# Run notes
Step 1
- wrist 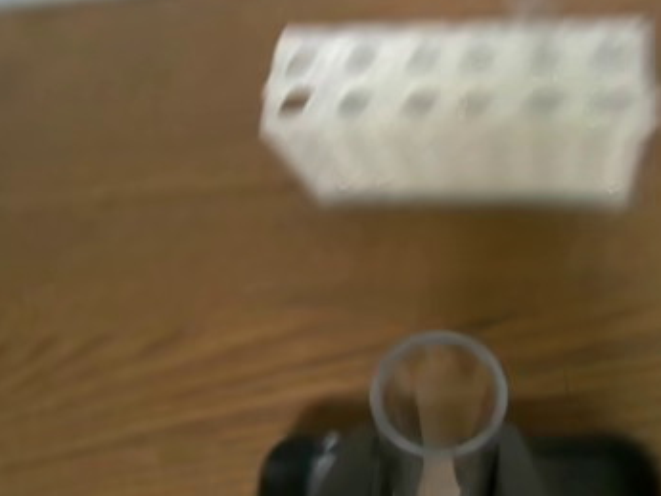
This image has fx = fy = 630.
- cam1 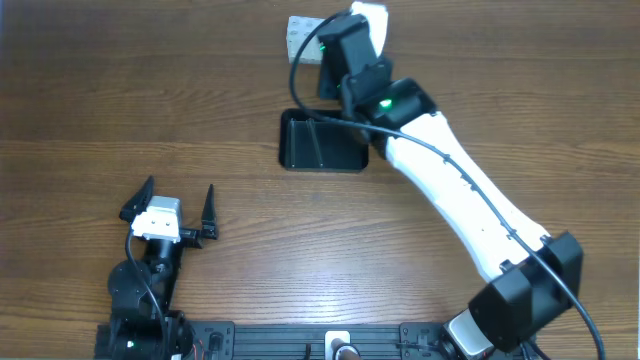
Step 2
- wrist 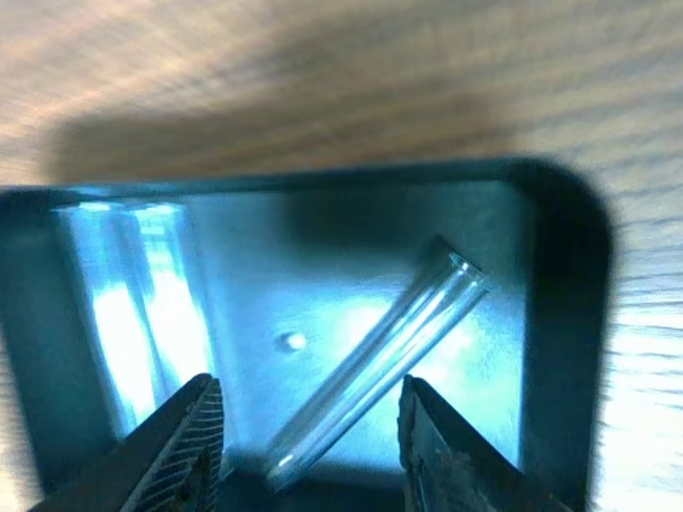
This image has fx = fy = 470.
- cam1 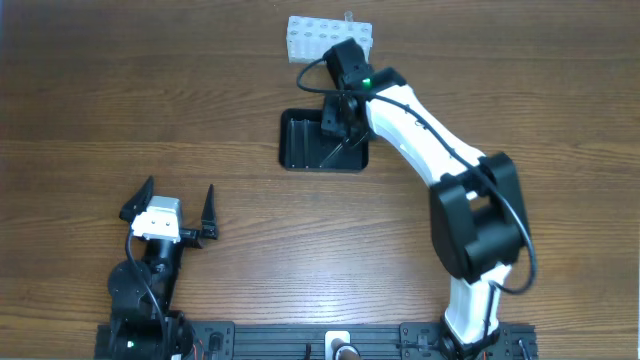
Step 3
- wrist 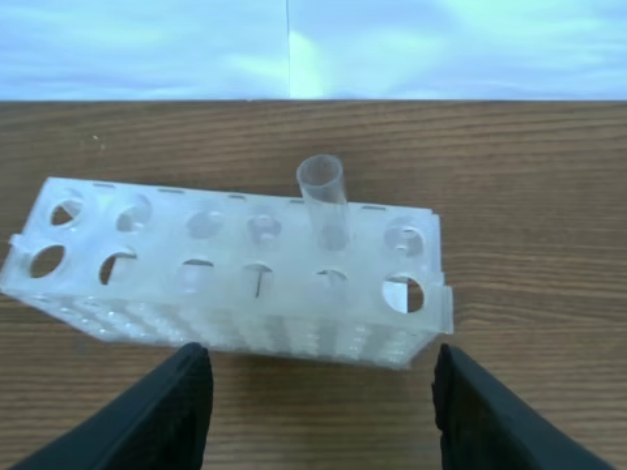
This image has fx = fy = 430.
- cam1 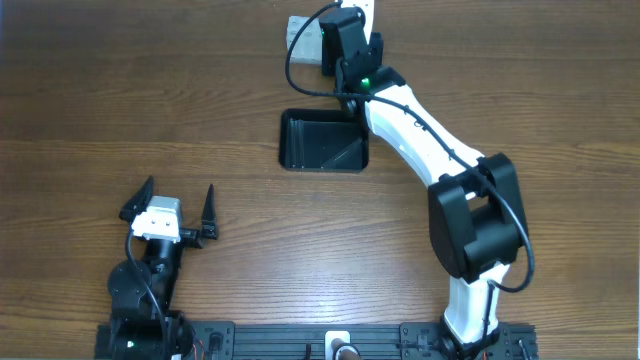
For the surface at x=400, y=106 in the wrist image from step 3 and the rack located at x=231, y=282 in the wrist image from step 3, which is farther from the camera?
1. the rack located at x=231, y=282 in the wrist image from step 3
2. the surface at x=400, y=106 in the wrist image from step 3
2
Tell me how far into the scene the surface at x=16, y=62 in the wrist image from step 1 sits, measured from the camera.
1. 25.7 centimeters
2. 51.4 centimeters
2
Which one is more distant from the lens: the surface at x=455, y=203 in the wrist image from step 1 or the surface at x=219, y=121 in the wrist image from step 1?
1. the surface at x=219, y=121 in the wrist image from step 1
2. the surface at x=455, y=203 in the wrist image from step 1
1
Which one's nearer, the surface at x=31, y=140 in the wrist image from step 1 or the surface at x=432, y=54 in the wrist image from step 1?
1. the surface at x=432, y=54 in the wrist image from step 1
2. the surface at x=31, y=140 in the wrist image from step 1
1
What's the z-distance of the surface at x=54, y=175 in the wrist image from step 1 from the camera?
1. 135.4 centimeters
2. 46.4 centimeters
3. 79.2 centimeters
2
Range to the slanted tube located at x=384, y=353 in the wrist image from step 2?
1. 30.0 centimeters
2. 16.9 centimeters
2
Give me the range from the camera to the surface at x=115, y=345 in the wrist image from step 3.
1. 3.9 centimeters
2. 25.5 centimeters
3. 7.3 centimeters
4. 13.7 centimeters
2
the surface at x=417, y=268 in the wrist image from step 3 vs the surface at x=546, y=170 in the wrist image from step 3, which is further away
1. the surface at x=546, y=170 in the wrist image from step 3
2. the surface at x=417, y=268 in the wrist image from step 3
1
